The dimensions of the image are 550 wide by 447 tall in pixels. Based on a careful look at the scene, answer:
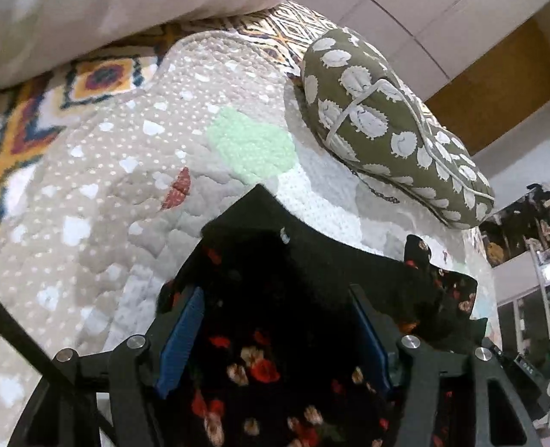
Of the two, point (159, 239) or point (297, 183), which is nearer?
point (159, 239)

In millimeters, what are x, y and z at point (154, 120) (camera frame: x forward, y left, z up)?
(179, 94, 80)

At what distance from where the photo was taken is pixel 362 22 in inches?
51.49

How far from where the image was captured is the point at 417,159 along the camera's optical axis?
0.278 m

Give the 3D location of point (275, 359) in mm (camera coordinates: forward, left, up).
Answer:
(117, 0, -66)

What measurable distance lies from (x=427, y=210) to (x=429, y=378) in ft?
1.324

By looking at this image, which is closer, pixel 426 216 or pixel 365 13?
pixel 426 216

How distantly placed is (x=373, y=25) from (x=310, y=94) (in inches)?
66.00

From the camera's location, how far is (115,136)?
0.154 meters

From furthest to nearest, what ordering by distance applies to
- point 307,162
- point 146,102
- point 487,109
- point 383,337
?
1. point 487,109
2. point 307,162
3. point 146,102
4. point 383,337

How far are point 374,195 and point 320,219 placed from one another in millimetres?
117

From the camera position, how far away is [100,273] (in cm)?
11.6

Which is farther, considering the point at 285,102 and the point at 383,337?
the point at 285,102

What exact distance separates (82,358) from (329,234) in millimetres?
208

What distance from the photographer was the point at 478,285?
44.6 centimetres

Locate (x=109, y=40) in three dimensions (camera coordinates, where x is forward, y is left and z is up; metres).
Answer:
(0.165, 0.154, 0.169)

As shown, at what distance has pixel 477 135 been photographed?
2.232m

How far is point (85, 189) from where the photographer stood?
0.127 meters

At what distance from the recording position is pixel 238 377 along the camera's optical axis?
0.106 metres

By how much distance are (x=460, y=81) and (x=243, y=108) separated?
2753 millimetres

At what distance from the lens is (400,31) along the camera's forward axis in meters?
1.279

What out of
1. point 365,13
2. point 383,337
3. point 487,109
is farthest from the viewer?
point 487,109

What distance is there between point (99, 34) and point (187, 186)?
164 mm
